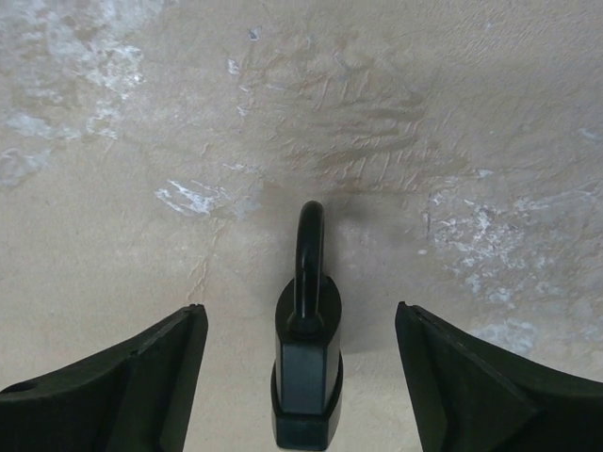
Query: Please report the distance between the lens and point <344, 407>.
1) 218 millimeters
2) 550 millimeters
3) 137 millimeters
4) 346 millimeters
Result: 1
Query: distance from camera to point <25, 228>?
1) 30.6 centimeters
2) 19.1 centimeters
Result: 2
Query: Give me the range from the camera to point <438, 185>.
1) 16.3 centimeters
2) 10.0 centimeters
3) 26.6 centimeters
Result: 1
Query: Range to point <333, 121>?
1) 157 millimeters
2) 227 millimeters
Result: 1
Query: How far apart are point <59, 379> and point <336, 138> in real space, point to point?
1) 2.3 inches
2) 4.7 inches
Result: 2
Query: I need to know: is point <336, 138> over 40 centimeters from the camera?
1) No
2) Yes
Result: 1
